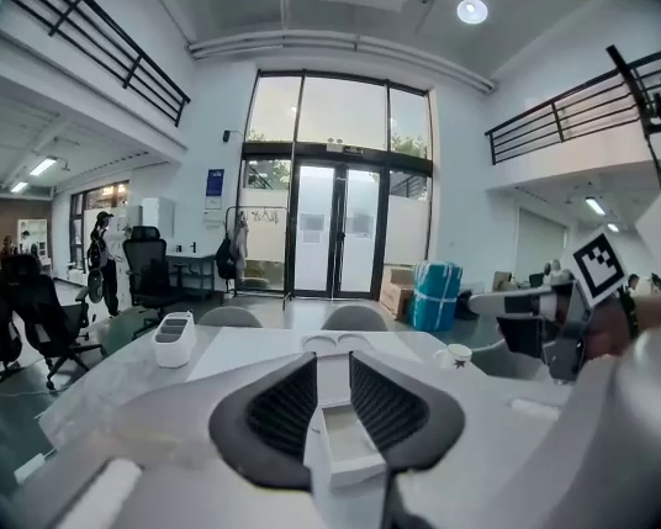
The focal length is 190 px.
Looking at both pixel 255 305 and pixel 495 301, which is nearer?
pixel 495 301

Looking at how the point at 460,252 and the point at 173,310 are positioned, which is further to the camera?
the point at 460,252

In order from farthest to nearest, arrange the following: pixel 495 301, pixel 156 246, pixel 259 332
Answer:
pixel 156 246 > pixel 259 332 > pixel 495 301

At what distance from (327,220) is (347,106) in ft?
6.869

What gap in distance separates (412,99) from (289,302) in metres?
4.387

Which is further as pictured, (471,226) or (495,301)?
(471,226)

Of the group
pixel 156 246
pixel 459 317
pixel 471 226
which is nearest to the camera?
pixel 156 246

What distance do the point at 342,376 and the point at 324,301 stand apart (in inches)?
105.74

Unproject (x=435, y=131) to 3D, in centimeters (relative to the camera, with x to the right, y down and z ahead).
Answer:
(191.4, -239.4, 266.2)

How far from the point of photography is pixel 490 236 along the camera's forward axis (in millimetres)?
2895

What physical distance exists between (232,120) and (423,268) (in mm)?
3609

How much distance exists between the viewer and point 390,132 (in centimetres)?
275.0

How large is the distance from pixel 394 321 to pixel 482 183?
3012 mm

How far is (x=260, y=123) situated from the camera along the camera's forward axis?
8.550ft

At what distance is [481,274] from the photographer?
117.89 inches

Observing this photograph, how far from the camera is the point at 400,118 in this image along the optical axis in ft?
8.996

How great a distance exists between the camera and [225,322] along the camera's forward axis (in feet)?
2.231

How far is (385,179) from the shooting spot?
113.04 inches

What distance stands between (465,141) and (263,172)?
366.2 centimetres

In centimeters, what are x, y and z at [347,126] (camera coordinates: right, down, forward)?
(29.1, -234.5, 271.0)

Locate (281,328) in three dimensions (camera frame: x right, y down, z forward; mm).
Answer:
(-560, 745, 2055)

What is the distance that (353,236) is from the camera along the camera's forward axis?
301.9 cm

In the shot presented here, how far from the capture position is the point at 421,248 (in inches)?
123.43
